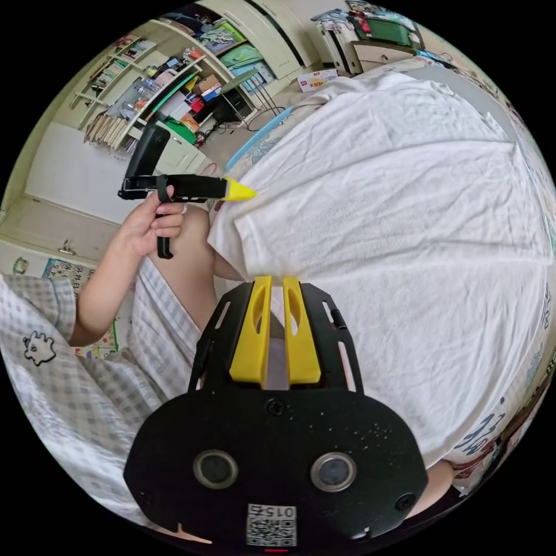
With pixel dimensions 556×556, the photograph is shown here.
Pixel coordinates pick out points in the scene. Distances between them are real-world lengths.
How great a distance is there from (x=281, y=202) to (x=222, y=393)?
0.252 metres

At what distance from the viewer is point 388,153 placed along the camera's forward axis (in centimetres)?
16.5

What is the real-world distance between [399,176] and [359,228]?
0.105m

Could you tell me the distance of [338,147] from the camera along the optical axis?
198mm

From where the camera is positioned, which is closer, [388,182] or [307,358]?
[307,358]

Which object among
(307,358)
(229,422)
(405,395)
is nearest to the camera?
(229,422)

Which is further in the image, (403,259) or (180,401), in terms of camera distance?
(403,259)

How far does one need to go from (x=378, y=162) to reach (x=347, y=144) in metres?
0.062

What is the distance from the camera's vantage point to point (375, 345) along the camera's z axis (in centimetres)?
16.0

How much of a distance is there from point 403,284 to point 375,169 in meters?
0.163

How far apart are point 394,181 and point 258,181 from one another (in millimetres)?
241

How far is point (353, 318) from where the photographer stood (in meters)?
0.174

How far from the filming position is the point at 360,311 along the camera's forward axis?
171 millimetres

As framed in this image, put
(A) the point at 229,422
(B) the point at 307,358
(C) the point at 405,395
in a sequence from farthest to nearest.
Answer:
1. (C) the point at 405,395
2. (B) the point at 307,358
3. (A) the point at 229,422

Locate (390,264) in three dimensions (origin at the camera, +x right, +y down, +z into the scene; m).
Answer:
(0.126, -0.023, 0.162)

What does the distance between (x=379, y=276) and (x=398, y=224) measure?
0.071 m

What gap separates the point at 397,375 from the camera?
0.142m

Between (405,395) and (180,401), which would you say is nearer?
(180,401)

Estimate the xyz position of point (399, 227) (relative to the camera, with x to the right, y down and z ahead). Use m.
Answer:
(0.145, -0.069, 0.160)

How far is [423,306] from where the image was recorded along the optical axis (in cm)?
14.0

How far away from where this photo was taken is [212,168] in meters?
1.421

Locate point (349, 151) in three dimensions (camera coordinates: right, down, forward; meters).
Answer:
(0.108, -0.207, 0.191)

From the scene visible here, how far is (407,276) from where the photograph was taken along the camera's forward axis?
0.152 m
